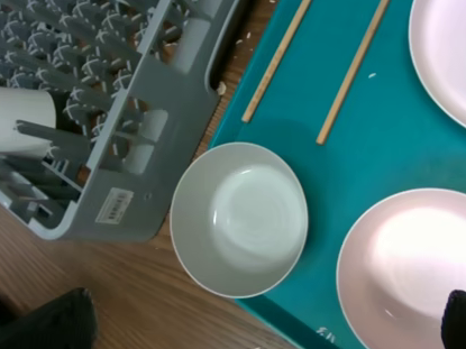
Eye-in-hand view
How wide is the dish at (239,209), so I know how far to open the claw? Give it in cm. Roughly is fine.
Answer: approximately 11 cm
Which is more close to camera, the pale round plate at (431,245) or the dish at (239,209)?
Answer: the pale round plate
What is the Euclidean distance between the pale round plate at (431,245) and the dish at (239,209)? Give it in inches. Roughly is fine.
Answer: approximately 6 in
